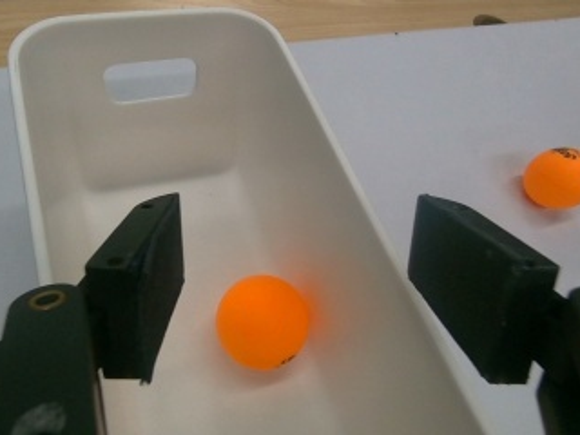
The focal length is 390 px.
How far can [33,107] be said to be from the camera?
13.1 cm

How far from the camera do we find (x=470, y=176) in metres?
0.283

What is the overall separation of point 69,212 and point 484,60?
0.354m

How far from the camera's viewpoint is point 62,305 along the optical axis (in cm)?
6.2

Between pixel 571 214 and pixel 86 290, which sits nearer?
pixel 86 290

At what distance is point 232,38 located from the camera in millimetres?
168

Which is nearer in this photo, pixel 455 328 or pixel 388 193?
pixel 455 328

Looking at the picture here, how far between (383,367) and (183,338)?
0.095m

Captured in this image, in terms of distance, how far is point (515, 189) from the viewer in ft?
0.941

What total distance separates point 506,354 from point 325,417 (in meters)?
0.125

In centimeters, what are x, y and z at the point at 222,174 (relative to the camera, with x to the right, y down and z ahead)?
(-4.0, -2.5, 22.7)

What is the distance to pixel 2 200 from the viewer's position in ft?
0.636

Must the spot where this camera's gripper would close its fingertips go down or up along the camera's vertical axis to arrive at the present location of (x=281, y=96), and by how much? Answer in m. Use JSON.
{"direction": "up", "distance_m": 0.052}

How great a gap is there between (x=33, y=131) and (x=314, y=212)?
4.08 inches

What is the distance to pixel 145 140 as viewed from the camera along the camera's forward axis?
0.638ft

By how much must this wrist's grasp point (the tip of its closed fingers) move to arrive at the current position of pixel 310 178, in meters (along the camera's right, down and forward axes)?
(0.007, -0.017, 0.044)

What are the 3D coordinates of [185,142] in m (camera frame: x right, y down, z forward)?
(-0.056, -0.040, 0.206)

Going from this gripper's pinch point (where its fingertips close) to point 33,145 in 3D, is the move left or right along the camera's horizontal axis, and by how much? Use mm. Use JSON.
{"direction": "left", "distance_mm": 79}

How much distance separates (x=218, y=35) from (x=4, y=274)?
0.493 ft

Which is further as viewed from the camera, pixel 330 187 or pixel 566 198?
pixel 566 198

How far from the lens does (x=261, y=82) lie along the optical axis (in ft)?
0.578

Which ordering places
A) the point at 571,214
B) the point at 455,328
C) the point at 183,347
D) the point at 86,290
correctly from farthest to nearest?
the point at 571,214, the point at 183,347, the point at 455,328, the point at 86,290

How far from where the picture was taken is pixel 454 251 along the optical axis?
0.089 meters

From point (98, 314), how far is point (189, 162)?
159 mm

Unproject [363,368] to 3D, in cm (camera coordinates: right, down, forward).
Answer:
(2.7, 5.7, 15.0)

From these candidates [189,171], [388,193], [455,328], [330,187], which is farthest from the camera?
[388,193]

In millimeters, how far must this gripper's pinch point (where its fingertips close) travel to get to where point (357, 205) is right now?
28
